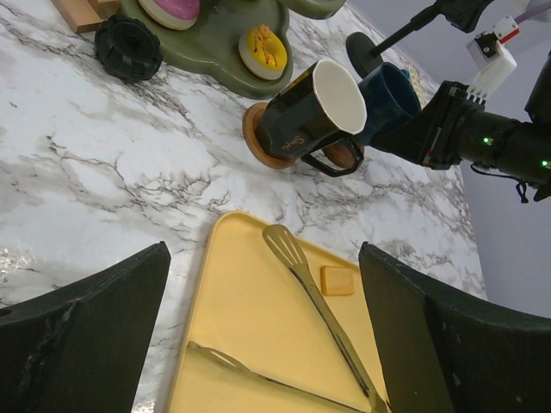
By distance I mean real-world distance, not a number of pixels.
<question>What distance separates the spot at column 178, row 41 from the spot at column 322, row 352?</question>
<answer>15.3 in</answer>
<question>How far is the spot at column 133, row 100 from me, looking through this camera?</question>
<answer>12.9 in</answer>
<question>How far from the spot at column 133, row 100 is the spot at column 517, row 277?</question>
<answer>33.2 in</answer>
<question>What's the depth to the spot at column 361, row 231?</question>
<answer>20.2 in</answer>
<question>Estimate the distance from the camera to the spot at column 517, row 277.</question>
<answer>29.6 in</answer>
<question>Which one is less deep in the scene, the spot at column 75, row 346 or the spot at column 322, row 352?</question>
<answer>the spot at column 75, row 346</answer>
